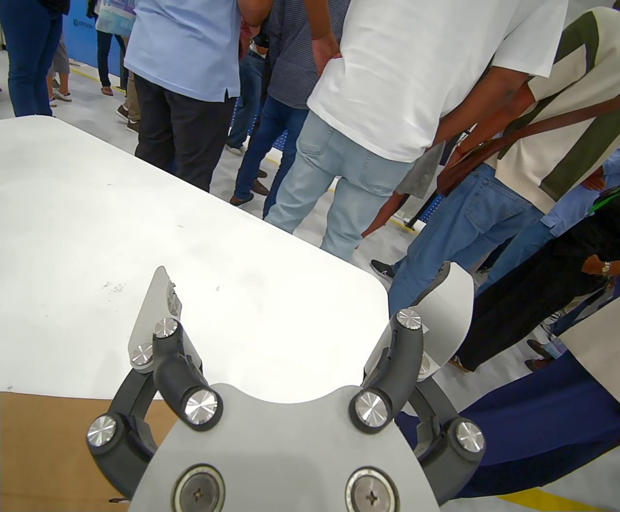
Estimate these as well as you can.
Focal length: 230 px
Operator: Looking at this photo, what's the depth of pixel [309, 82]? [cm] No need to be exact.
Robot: 111 cm
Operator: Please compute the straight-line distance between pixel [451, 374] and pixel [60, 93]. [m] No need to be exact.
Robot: 3.97 m
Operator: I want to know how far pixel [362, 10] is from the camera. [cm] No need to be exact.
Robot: 51 cm
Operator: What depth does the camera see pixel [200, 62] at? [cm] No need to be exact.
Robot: 72 cm
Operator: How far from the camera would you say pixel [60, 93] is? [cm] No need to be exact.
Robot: 204 cm
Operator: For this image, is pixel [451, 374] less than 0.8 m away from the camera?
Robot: nope
